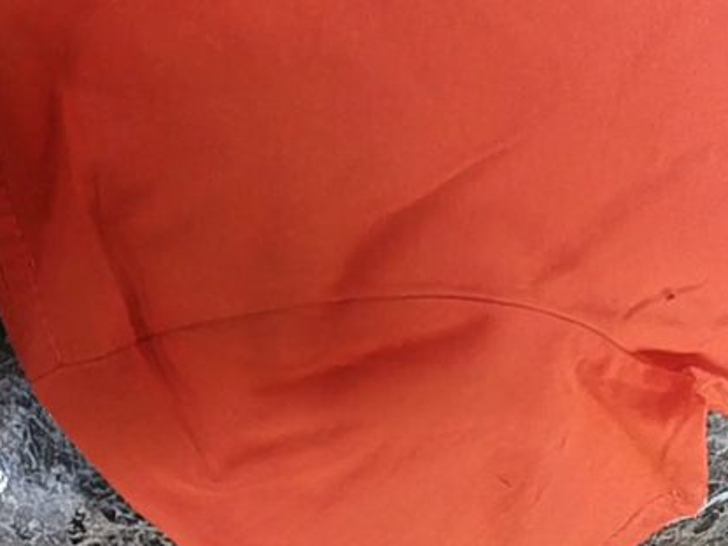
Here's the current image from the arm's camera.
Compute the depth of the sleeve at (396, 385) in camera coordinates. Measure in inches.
approx. 6.4 in
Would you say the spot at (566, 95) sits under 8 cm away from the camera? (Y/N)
N
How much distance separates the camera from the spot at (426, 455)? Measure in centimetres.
approx. 17.0 cm
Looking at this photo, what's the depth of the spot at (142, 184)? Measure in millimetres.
approx. 137 mm
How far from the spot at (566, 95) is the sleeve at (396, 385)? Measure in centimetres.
approx. 9.8 cm
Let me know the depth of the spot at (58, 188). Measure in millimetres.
approx. 126 mm
